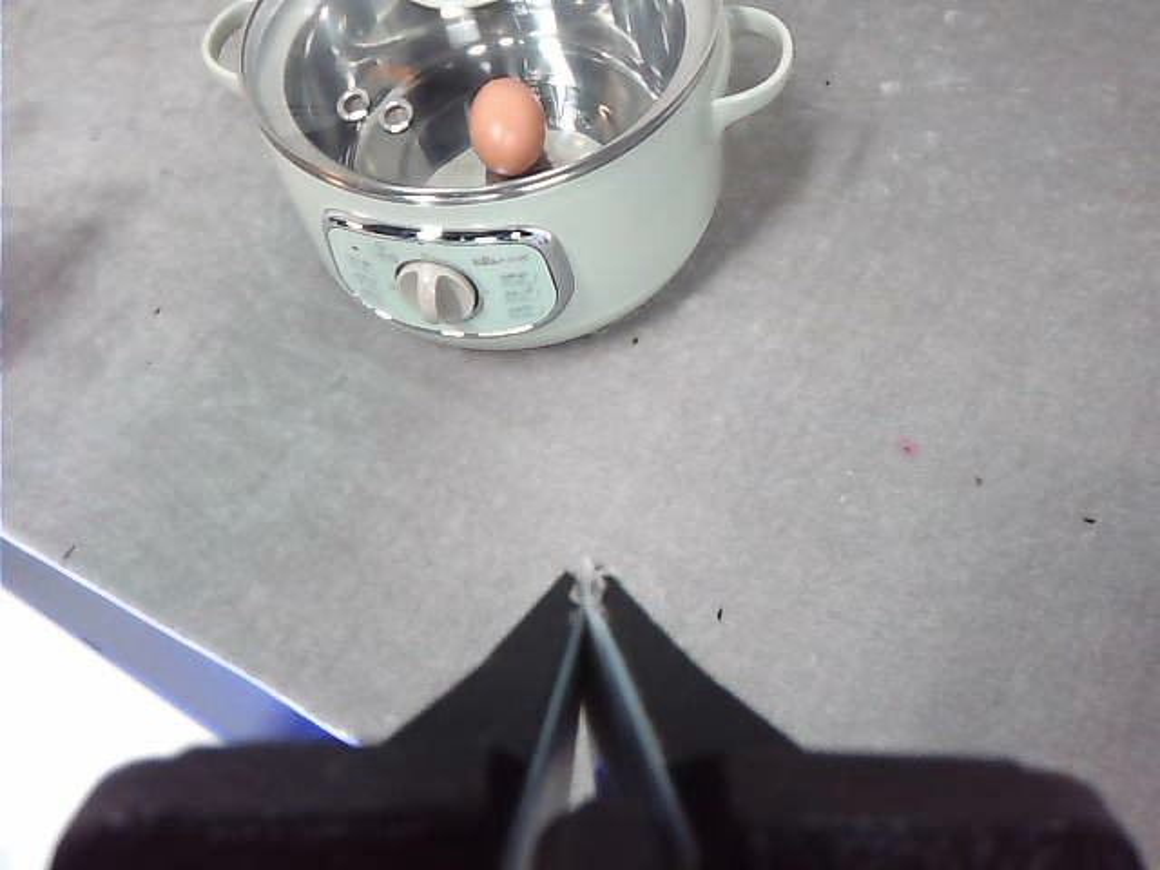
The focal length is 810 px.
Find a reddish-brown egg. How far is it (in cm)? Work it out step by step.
Location: (510, 124)
Edge pixels: (470, 136), (546, 118)
Size in the image = sqrt((546 - 470)^2 + (136 - 118)^2) = 78 px
True size ≈ 4.3 cm
Distance from the camera = focal length * true size / size in the image = 810 * 4.3 / 78 = 44.7 cm
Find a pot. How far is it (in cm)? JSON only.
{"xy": [599, 238], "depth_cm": 39.0}
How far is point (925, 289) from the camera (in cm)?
46.9
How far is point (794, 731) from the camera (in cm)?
36.8
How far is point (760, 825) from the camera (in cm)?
5.3
